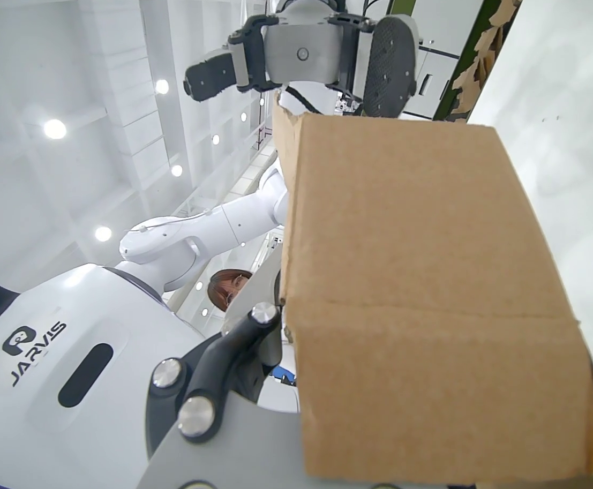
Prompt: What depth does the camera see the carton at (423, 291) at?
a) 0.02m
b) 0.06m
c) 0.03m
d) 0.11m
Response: b

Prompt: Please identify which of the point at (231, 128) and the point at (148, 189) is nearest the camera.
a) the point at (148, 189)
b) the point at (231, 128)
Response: a

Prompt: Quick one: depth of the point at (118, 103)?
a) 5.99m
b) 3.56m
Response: b

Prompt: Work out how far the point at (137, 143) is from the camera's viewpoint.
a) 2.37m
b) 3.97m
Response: b

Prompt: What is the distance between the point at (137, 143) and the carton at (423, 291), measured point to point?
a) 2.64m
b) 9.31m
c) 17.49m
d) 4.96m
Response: d

